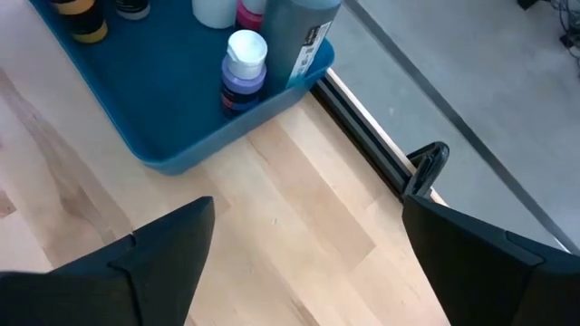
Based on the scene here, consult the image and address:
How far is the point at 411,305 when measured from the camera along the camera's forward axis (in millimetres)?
272

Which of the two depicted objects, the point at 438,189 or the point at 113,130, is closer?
the point at 113,130

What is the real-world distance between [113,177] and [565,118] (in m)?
2.280

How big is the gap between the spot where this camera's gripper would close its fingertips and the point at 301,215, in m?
0.169

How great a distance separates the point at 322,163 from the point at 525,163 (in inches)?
66.57

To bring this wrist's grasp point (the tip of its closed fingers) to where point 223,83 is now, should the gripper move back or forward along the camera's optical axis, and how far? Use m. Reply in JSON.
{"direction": "forward", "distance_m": 0.121}

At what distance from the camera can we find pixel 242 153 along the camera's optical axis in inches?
11.05

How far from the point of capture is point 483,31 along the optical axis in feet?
5.809

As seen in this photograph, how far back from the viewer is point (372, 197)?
11.72 inches

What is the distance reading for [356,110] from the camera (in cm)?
30.5

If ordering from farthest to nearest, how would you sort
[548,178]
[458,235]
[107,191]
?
[548,178]
[107,191]
[458,235]

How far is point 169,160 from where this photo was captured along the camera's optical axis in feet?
0.660

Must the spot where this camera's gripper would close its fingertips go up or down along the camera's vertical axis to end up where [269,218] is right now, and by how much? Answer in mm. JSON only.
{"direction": "down", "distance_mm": 34}

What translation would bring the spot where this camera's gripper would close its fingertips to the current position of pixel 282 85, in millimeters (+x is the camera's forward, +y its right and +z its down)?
(145, -16, -83)

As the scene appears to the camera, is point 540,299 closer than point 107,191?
Yes

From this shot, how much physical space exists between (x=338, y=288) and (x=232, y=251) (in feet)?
0.327

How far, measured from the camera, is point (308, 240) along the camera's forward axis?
0.882 feet

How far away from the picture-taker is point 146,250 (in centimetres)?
6.7

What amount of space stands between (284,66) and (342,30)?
4.651ft

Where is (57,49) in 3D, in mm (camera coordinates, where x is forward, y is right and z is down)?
(270, -214, -103)

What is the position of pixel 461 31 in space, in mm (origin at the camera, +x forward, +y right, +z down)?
(1723, 1024, -763)

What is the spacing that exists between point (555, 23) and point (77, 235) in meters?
2.796

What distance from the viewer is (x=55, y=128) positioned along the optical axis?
249 mm

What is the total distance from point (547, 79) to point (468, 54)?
1.858 feet

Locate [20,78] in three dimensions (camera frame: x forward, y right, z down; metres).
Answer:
(0.255, -0.234, -0.072)

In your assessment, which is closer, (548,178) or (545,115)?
(548,178)

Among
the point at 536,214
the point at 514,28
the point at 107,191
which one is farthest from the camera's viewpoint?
the point at 514,28
